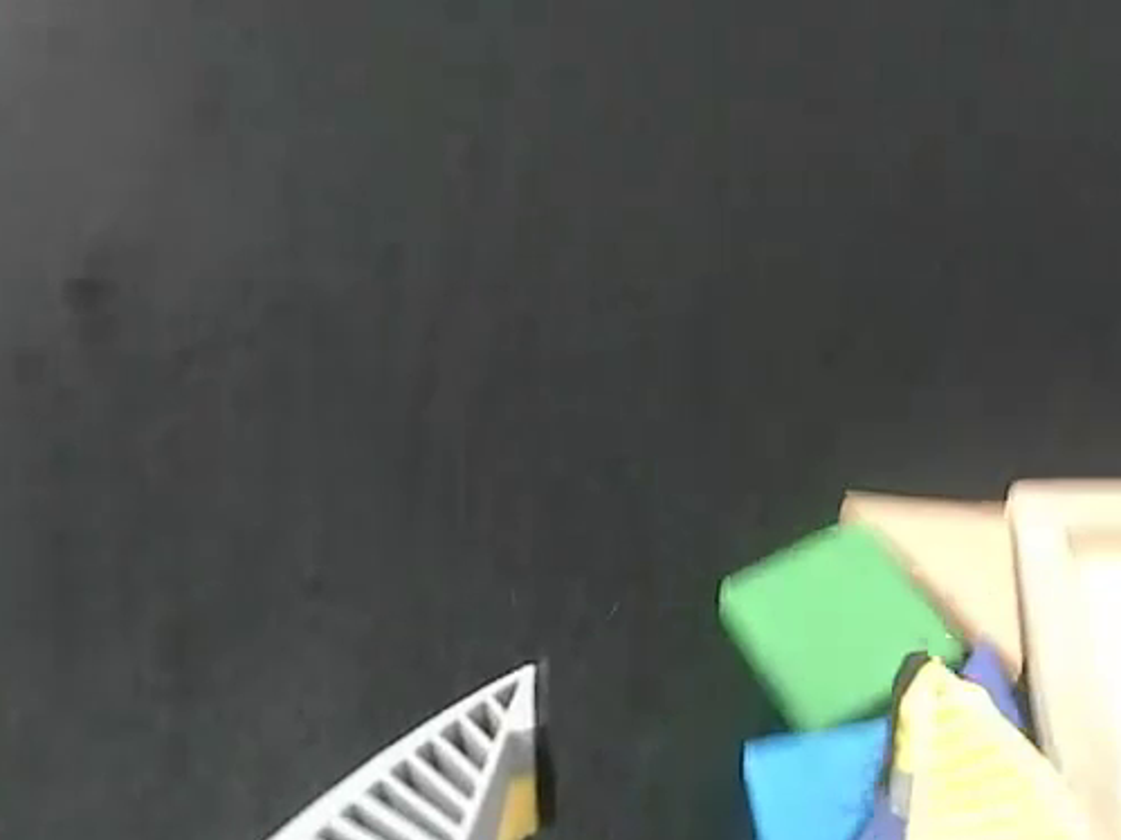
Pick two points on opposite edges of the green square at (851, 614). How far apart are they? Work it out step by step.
Actual span ~ 3.8 cm
Edges: (759, 675), (909, 577)
Apparent span = sqrt((909 - 759)**2 + (675 - 577)**2) = 179 px
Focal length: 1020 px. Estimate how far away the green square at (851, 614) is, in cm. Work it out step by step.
Depth = focal length * actual span / apparent span = 1020 * 3.8 / 179 = 21.7 cm
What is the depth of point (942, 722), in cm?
11.7
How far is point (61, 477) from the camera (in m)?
0.25
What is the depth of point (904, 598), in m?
0.21
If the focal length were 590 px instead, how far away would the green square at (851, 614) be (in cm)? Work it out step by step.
Depth = focal length * actual span / apparent span = 590 * 3.8 / 179 = 12.5 cm
